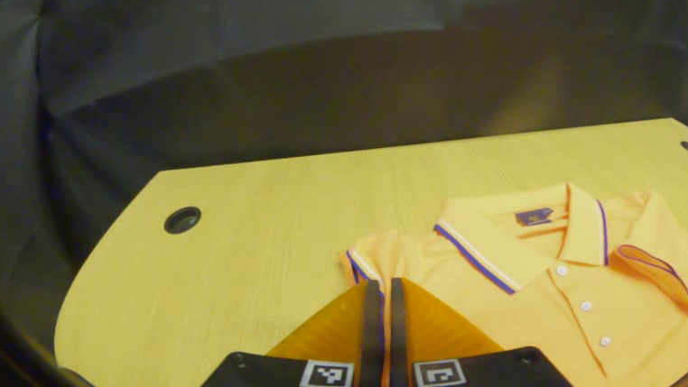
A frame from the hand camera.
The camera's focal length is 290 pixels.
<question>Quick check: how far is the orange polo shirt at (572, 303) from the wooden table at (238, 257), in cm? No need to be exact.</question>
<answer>29</answer>
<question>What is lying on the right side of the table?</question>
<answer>An orange polo shirt</answer>
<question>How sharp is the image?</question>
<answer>The image is a little soft and slightly blurry.</answer>
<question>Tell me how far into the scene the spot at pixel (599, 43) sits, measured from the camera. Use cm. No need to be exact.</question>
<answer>26</answer>
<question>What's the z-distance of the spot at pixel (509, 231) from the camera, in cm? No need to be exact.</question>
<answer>21</answer>
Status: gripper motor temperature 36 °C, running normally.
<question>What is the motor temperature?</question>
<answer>36 °C</answer>
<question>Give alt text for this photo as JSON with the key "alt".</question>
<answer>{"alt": "A robot gripper over a pale wooden table with a folded-collar polo shirt laid on it, against a dark backdrop."}</answer>
